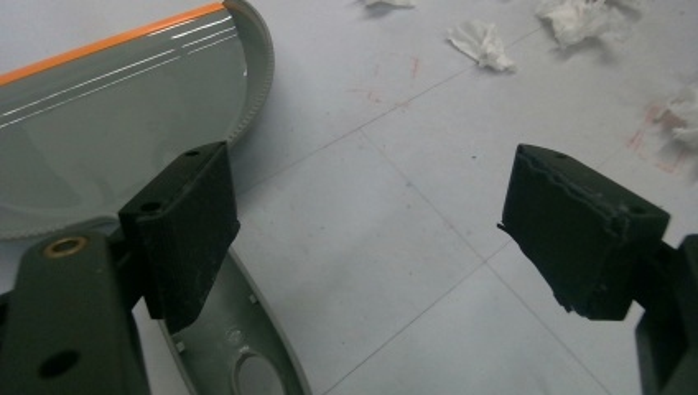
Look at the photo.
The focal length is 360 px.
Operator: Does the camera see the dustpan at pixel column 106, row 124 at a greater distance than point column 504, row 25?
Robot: No
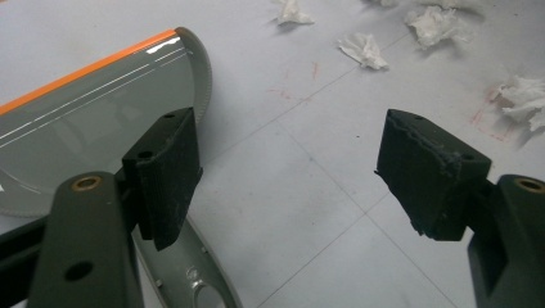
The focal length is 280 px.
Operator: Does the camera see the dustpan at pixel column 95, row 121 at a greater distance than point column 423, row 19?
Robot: No
